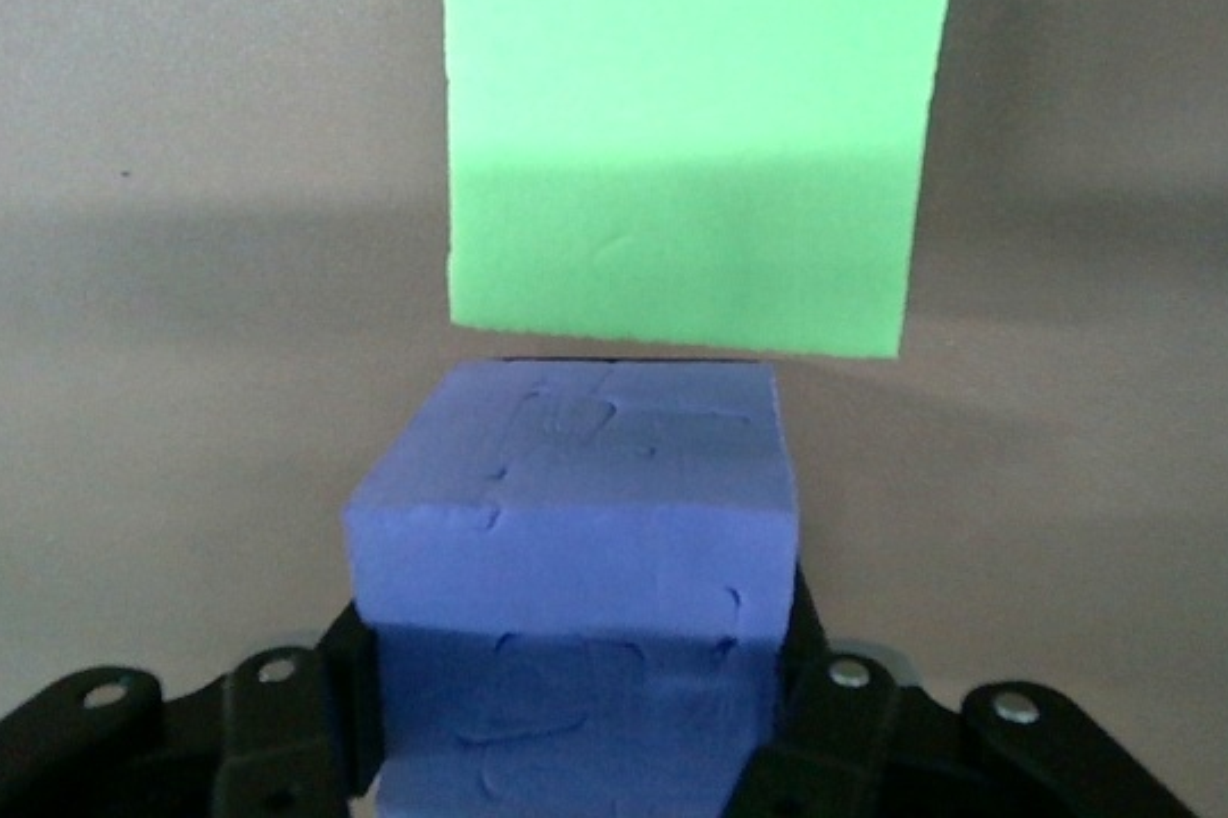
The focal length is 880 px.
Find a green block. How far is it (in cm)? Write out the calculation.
Position in the image: (694, 35)
Opposite edges: (451, 85), (926, 110)
Size in the image = √((926 − 451)² + (110 − 85)²) = 476 px
Actual size ≈ 6.0 cm
Depth = focal length × actual size ÷ size in the image = 880 × 6.0 ÷ 476 = 11.1 cm
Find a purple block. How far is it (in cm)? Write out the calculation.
Position in the image: (574, 535)
Opposite edges: (355, 589), (790, 589)
Size in the image = 790 − 355 = 435 px
Actual size ≈ 6.0 cm
Depth = focal length × actual size ÷ size in the image = 880 × 6.0 ÷ 435 = 12.1 cm
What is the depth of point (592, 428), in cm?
14.2
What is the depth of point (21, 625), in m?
0.21
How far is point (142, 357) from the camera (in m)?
0.19
